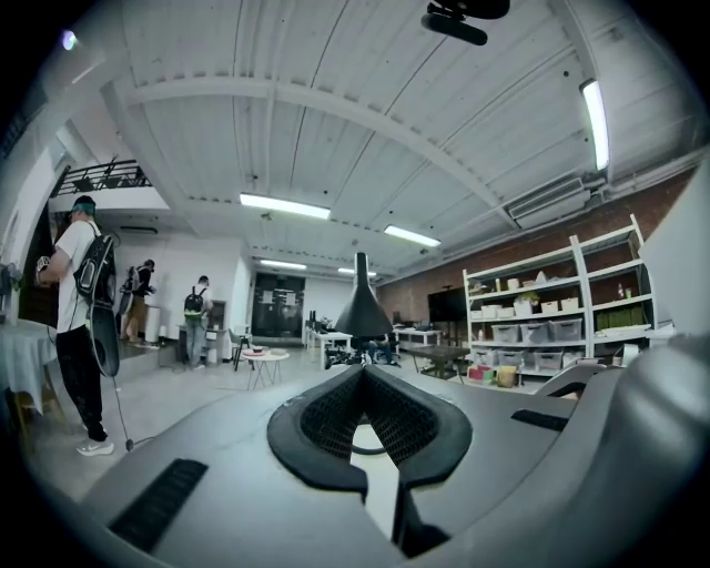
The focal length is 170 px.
please estimate depth for the spot at pixel (x=286, y=212)
Measure in cm. Tell me briefly. Answer: 279 cm from the camera.
What's the range from the camera to the spot at pixel (x=382, y=213)? Measure in cm. Tell me briefly. Answer: That's 288 cm.
How far into the scene is the spot at pixel (x=308, y=274), counting from the camera? Measure in cm. Tell me briefly. Answer: The spot at pixel (x=308, y=274) sits about 520 cm away.
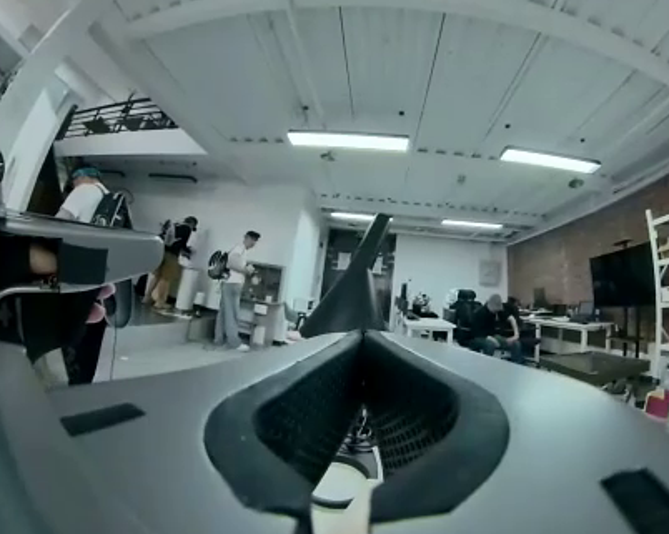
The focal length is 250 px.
please estimate depth for the spot at pixel (x=185, y=270)
Measure in cm. Tell me briefly. Answer: 402 cm from the camera.
What's the range from the camera to the spot at pixel (x=378, y=122)? Measure in cm. Tell me briefly. Answer: That's 242 cm.
How far into the scene is the spot at pixel (x=410, y=39), counting from the camera? Measure in cm. Tell me briefly. Answer: The spot at pixel (x=410, y=39) sits about 131 cm away.
